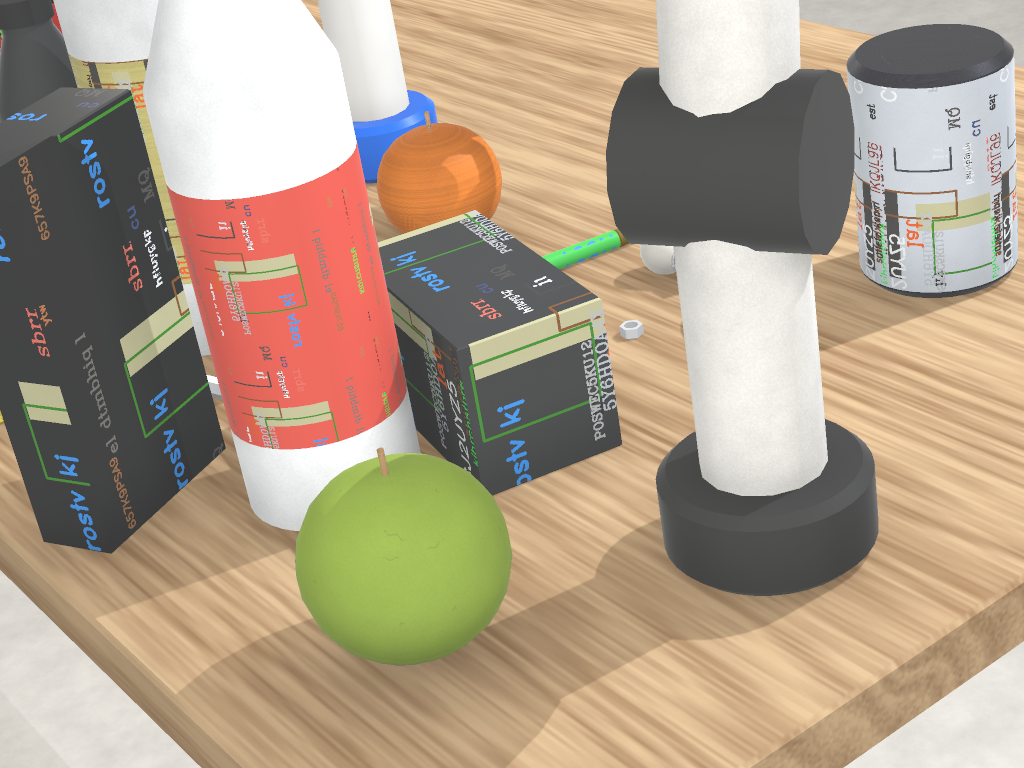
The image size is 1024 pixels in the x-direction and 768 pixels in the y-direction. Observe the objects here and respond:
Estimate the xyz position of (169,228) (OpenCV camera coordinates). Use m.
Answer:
(-0.166, -0.075, 0.879)

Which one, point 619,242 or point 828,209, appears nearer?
point 828,209

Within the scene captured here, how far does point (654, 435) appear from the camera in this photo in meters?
0.78

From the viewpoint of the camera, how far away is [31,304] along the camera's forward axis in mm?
704

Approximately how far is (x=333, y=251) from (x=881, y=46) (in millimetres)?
292

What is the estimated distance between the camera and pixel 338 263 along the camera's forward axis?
0.70 meters

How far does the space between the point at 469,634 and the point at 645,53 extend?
0.66 m

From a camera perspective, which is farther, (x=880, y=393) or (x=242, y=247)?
(x=880, y=393)

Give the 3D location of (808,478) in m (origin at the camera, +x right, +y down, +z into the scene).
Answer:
(0.108, 0.034, 0.662)

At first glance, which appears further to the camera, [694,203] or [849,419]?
[849,419]

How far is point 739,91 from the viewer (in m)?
0.59

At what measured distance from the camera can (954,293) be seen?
2.760 ft

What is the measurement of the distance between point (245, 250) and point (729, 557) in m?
0.21

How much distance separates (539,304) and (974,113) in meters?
0.22

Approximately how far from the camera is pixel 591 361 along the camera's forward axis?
2.461 feet

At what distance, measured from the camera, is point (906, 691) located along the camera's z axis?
629 millimetres

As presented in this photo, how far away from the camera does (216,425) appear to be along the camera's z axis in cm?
81.5
